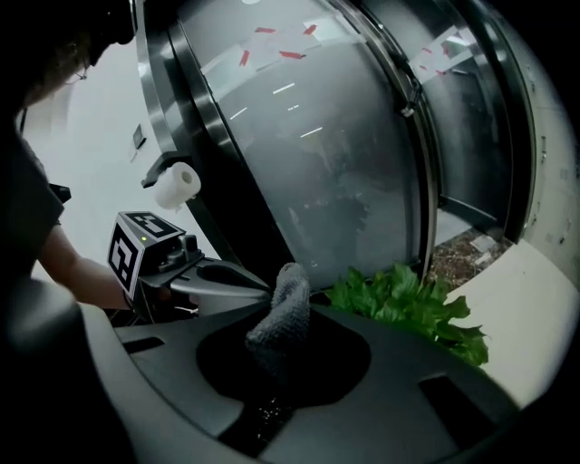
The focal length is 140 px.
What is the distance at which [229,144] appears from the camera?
1.512 feet

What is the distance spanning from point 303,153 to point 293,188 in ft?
0.468

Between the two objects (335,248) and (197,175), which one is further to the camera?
(335,248)

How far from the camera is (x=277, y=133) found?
1.453 feet

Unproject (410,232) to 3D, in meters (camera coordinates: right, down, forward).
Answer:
(0.581, 0.013, 0.541)

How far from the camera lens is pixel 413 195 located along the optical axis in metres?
0.459

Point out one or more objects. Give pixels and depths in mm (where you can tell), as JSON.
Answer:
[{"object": "paper roll", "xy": [177, 185], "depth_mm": 274}, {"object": "grey cloth", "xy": [282, 309]}]

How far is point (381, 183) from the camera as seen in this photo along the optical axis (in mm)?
474

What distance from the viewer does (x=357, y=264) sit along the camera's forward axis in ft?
2.230

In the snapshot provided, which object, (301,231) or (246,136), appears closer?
(246,136)

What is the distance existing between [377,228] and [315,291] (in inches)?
20.19

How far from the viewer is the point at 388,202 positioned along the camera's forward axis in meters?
0.504

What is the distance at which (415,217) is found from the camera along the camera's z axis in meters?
0.503

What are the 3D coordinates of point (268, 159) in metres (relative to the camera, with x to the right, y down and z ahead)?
(-0.085, -0.275, 0.492)

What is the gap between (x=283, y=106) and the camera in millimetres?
390

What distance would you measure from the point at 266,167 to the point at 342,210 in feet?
1.175

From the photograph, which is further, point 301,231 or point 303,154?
point 301,231

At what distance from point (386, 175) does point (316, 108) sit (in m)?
0.364
